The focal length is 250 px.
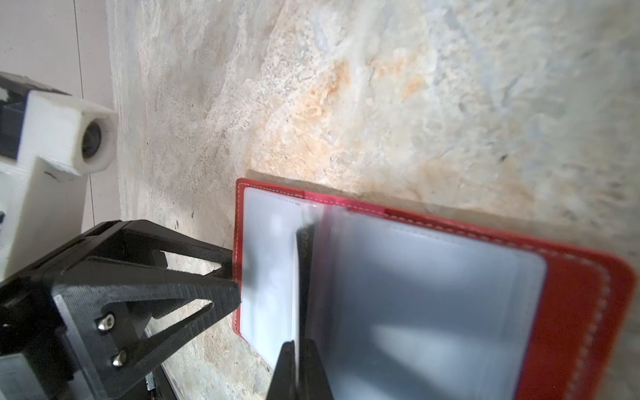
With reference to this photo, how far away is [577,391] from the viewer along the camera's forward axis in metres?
0.065

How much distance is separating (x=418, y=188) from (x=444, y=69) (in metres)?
0.036

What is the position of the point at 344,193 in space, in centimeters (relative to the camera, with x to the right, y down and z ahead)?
(1.1, -0.2, 11.2)

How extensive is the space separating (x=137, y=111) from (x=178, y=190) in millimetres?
188

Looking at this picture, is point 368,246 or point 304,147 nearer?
point 368,246

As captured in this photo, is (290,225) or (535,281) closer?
(535,281)

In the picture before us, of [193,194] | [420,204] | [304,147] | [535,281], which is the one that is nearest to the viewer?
[535,281]

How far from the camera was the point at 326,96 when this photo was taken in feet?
0.383

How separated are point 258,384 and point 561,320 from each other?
0.174 meters

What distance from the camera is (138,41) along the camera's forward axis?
12.61 inches

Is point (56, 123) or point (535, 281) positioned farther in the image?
point (56, 123)

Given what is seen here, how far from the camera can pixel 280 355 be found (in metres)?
0.081

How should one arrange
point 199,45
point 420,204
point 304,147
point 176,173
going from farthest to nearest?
1. point 176,173
2. point 199,45
3. point 304,147
4. point 420,204

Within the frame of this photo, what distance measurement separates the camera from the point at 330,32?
114 millimetres

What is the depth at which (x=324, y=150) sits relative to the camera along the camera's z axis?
119mm

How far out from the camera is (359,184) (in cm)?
10.7

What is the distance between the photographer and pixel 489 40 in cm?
7.7

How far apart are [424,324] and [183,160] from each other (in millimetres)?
244

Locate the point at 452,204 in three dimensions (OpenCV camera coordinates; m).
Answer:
(0.043, 0.002, 0.084)

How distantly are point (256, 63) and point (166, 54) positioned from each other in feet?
0.560

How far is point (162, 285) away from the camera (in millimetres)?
120

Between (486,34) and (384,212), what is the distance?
58mm

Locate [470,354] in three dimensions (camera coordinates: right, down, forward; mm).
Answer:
(47, 46, 79)
